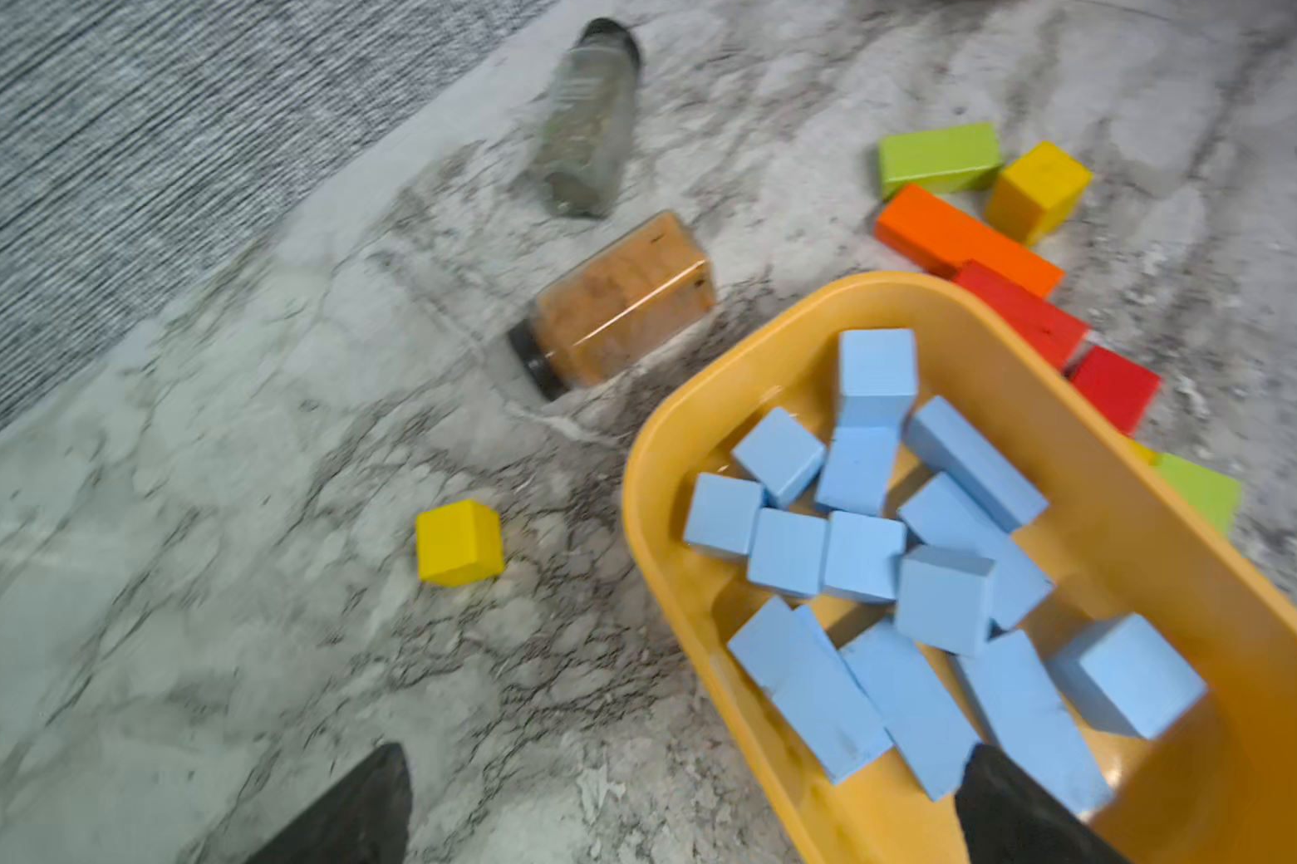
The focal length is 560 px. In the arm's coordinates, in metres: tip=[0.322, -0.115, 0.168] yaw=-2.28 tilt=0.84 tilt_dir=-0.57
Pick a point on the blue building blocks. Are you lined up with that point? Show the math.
Blue building blocks: at (895, 551)
Where the gripper would land if lowered vertically: (721, 727)
Error right in the picture: about 0.070 m
Error up in the picture: about 0.060 m
Picture right, in the arm's axes = (cos(yaw), sin(yaw)) = (cos(-2.28), sin(-2.28)) = (-0.651, -0.759)
Picture up, in the arm's axes = (-sin(yaw), cos(yaw)) = (0.759, -0.651)
Move = error right * picture right + error up * picture up = 0.070 * (-0.651, -0.759) + 0.060 * (0.759, -0.651) = (0.000, -0.092) m
New position = tip + move = (0.322, -0.115) + (0.000, -0.092) = (0.322, -0.207) m
Distance to move = sqrt(0.000^2 + (-0.092)^2) = 0.092 m
Lined up (within 0.02 m)? 0.092 >= 0.02, so no
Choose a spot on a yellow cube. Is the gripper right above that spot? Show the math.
Yellow cube: at (459, 542)
Where the gripper would land if lowered vertically: (721, 727)
Error right in the picture: about -0.122 m
Error up in the picture: about 0.070 m
Picture right, in the arm's axes = (cos(yaw), sin(yaw)) = (cos(-2.28), sin(-2.28)) = (-0.651, -0.759)
Picture up, in the arm's axes = (-sin(yaw), cos(yaw)) = (0.759, -0.651)
Move = error right * picture right + error up * picture up = -0.122 * (-0.651, -0.759) + 0.070 * (0.759, -0.651) = (0.133, 0.047) m
New position = tip + move = (0.322, -0.115) + (0.133, 0.047) = (0.455, -0.068) m
Distance to move = sqrt(0.133^2 + 0.047^2) = 0.141 m
Lined up (within 0.02 m)? 0.141 >= 0.02, so no
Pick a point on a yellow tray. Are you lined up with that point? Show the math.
Yellow tray: at (1281, 808)
Where the gripper would land if lowered vertically: (721, 727)
Error right in the picture: about 0.180 m
Error up in the picture: about -0.024 m
Picture right, in the arm's axes = (cos(yaw), sin(yaw)) = (cos(-2.28), sin(-2.28)) = (-0.651, -0.759)
Picture up, in the arm's axes = (-sin(yaw), cos(yaw)) = (0.759, -0.651)
Move = error right * picture right + error up * picture up = 0.180 * (-0.651, -0.759) + (-0.024) * (0.759, -0.651) = (-0.135, -0.121) m
New position = tip + move = (0.322, -0.115) + (-0.135, -0.121) = (0.187, -0.236) m
Distance to move = sqrt((-0.135)^2 + (-0.121)^2) = 0.181 m
Lined up (within 0.02 m)? 0.181 >= 0.02, so no
